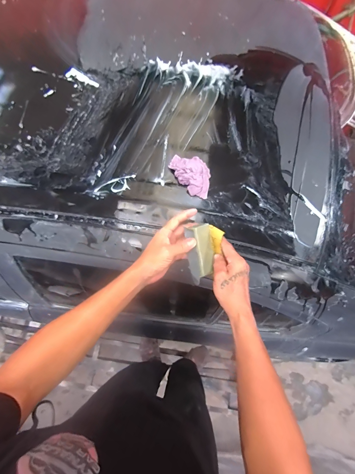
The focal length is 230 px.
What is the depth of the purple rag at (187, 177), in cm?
60.5
